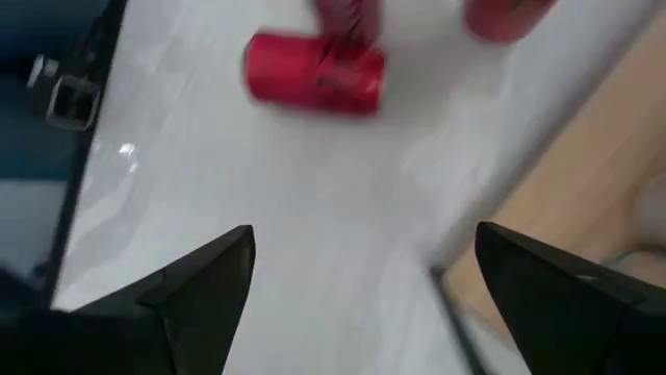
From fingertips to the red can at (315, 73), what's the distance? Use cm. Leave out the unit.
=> 20.0
